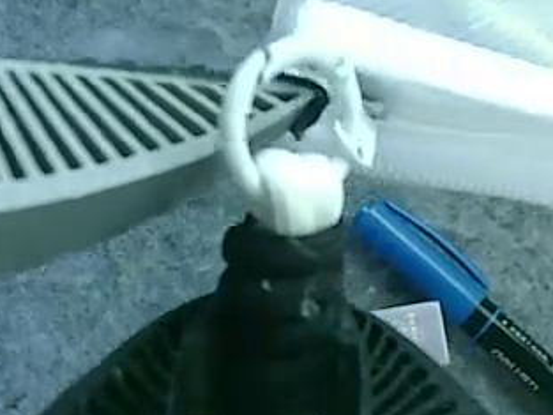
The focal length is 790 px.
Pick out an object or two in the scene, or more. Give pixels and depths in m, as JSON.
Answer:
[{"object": "blue pen", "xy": [530, 385], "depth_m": 0.209}]

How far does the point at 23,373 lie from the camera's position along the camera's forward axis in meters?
0.224

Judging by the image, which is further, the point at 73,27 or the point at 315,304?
the point at 73,27

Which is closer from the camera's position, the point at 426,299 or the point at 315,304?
the point at 315,304

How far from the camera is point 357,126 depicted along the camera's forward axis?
0.126 metres

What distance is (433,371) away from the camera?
4.18 inches

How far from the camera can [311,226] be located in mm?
104

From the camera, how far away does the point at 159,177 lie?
0.334ft

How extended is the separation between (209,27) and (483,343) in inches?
4.86

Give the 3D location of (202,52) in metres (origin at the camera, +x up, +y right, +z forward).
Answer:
(0.048, -0.023, 0.243)

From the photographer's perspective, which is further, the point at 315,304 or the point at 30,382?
the point at 30,382

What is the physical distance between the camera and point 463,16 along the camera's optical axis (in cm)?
23.0

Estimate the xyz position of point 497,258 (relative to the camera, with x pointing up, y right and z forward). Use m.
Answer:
(-0.014, 0.062, 0.222)

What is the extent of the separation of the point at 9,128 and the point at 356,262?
0.143 meters

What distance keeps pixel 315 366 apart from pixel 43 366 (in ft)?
0.442

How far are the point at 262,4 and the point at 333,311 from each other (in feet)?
0.516

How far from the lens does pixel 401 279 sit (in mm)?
223

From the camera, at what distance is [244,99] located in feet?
0.358
